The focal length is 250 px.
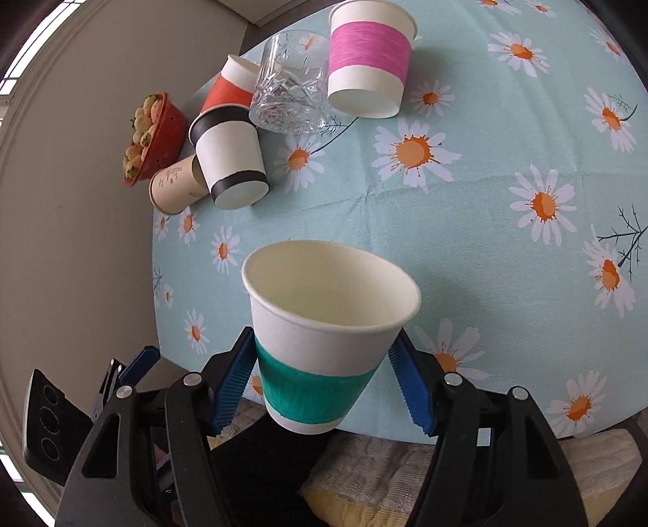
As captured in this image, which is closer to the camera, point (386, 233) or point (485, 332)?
point (485, 332)

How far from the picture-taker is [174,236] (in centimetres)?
34.4

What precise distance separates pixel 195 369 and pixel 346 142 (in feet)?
1.159

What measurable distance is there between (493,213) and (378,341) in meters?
0.123

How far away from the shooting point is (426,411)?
67mm

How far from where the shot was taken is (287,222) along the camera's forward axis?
221 mm

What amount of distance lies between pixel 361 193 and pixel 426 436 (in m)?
0.200

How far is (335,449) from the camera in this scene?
16.07 inches

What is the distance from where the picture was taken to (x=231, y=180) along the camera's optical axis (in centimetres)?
19.1

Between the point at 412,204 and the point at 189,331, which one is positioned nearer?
the point at 412,204

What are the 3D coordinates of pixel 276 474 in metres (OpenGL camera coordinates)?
(-0.073, -0.332, -0.297)

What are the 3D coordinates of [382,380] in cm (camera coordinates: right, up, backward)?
(4.7, -8.5, -17.3)

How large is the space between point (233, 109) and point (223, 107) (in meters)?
0.011

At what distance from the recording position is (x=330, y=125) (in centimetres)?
19.6

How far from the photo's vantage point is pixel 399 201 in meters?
0.167

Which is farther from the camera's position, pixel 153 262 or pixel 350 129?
pixel 153 262

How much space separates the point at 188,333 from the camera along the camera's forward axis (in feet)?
1.057

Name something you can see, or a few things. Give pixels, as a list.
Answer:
- green band [316, 393]
